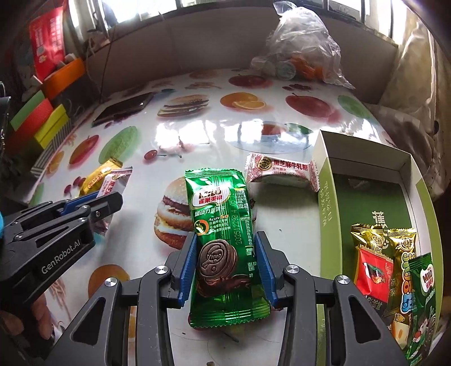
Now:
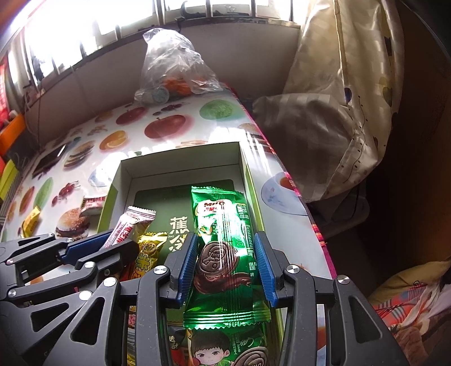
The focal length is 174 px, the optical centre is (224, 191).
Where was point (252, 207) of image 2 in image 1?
[422, 216]
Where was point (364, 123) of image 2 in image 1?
[442, 155]
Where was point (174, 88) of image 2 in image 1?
[301, 68]
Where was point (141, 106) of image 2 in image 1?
[258, 75]
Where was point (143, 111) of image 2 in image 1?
[265, 80]
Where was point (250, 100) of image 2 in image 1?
hidden
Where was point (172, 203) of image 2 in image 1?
[368, 195]
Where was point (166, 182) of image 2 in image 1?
[354, 171]
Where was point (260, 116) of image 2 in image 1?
hidden
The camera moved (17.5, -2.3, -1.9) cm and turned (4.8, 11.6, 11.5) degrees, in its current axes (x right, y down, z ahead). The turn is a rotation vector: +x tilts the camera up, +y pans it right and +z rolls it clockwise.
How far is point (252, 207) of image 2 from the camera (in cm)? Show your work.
In image 1: (422, 216)
Lens distortion: too large to triangulate
Depth ≈ 15.2 cm
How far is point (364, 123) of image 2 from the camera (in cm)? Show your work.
In image 1: (442, 155)
Lens distortion: too large to triangulate
Depth ≈ 29.9 cm
